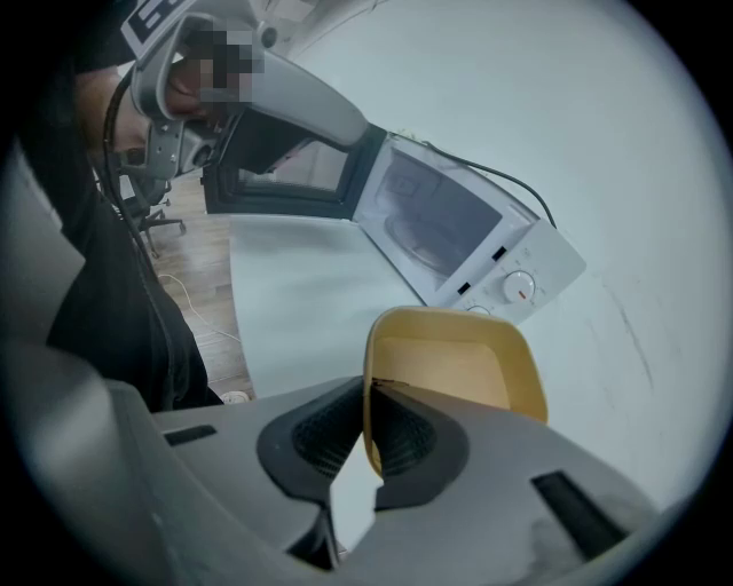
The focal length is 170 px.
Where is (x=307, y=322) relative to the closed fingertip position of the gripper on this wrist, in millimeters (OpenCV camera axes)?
(-83, -3, 142)

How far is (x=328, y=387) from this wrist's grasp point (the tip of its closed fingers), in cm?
2.3

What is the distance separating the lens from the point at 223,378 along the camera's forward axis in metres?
0.674

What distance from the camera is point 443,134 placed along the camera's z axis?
41.3 cm

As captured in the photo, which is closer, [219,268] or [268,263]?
[268,263]

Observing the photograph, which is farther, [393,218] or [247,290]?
[393,218]

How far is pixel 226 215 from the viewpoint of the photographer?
0.295 m

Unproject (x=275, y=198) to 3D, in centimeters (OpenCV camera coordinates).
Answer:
(-20.4, -20.0, 33.0)

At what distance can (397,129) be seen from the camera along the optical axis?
0.300m

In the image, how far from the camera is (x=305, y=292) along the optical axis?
0.278m

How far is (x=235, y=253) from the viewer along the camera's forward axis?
0.853ft

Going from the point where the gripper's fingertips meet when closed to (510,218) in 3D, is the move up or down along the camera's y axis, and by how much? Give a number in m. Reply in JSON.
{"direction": "up", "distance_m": 0.156}

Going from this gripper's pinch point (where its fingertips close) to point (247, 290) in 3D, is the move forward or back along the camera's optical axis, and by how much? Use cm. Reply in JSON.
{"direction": "forward", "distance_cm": 13.0}

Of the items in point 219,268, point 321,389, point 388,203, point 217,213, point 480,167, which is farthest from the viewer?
point 219,268

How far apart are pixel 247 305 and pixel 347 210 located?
1.114ft

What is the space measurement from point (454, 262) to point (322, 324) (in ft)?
0.902

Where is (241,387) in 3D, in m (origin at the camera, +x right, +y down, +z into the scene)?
(-0.641, 0.500, 0.690)

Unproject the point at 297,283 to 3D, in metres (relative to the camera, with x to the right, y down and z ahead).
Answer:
(-0.120, -0.010, 0.282)

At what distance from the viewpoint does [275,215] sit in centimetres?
35.5

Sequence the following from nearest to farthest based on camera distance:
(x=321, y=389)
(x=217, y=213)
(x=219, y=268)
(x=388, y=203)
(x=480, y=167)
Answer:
1. (x=321, y=389)
2. (x=480, y=167)
3. (x=217, y=213)
4. (x=388, y=203)
5. (x=219, y=268)

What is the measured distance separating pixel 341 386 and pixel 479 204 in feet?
1.058

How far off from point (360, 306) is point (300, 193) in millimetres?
293

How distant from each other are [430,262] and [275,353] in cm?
33.5

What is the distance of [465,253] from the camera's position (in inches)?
11.86

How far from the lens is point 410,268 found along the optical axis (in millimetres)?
378

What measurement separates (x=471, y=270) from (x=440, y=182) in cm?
19.4

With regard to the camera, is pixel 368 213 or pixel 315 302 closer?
pixel 315 302
